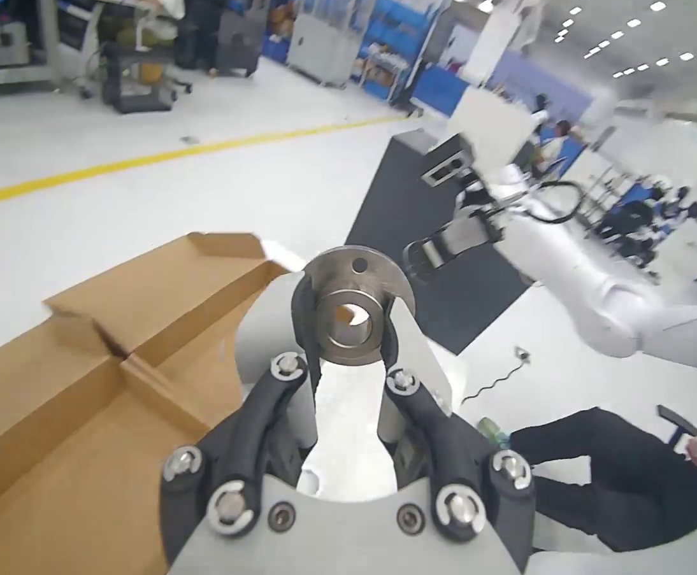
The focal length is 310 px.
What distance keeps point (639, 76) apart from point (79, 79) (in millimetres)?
8204

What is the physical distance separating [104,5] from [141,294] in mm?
3178

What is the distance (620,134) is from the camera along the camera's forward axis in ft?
17.774

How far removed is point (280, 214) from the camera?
2.206m

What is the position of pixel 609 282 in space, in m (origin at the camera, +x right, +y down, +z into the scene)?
(0.434, -0.009, 0.493)

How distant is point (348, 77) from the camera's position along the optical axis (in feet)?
18.723

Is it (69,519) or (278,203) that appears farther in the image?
(278,203)

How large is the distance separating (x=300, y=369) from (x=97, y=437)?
0.455m

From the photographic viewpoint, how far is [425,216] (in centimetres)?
120.9

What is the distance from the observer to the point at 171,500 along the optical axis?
62 millimetres

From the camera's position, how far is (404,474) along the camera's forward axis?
82mm

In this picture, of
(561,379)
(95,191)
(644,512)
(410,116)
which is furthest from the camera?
(410,116)

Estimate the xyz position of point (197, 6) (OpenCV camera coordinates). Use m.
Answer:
(-1.641, -3.053, 3.223)

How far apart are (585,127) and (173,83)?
6.843 meters

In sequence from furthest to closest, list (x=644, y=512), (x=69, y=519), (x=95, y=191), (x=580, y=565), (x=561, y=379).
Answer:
(x=561, y=379) → (x=95, y=191) → (x=644, y=512) → (x=580, y=565) → (x=69, y=519)

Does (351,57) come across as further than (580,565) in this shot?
Yes

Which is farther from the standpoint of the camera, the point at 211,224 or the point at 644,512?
the point at 211,224

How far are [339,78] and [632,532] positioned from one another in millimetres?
6692

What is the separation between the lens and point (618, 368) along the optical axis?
96.79 inches

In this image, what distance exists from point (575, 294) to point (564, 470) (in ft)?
4.942

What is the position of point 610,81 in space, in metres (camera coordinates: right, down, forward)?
(4.811, -3.808, 5.372)

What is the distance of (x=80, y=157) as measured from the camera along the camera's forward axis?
179.6cm

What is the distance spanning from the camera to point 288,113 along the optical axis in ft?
12.512
